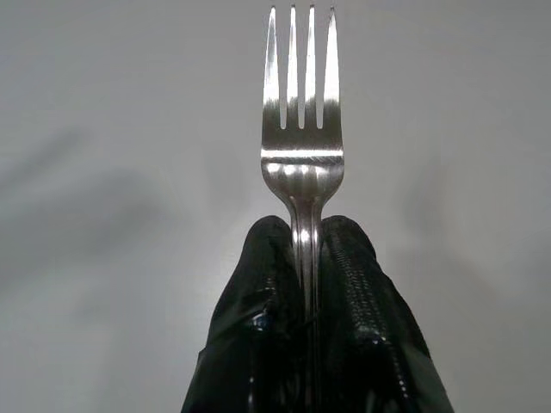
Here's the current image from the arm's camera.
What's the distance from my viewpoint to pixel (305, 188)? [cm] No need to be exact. 10cm.
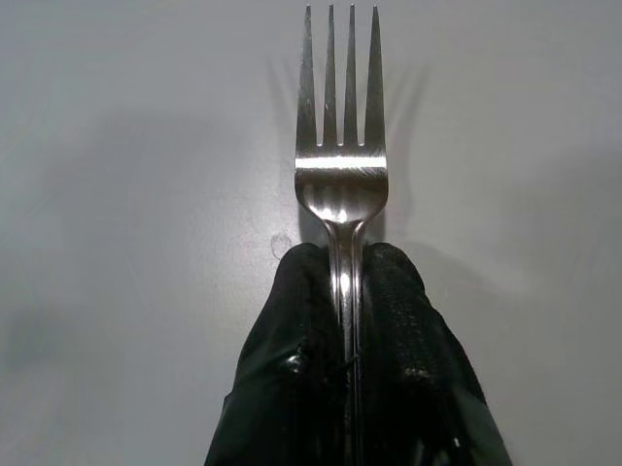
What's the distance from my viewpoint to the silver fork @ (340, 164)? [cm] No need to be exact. 10cm.
